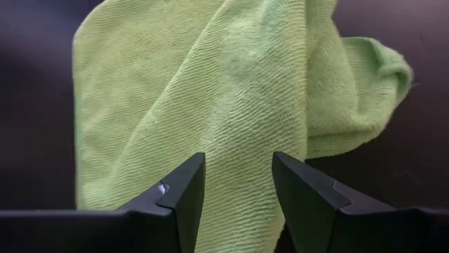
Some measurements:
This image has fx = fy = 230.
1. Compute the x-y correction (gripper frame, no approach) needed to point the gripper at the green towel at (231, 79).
It's 0.6cm to the left and 3.4cm up.
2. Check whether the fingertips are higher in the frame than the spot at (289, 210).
Yes.
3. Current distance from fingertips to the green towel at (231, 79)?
It's 5.2cm.
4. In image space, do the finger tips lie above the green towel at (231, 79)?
No.
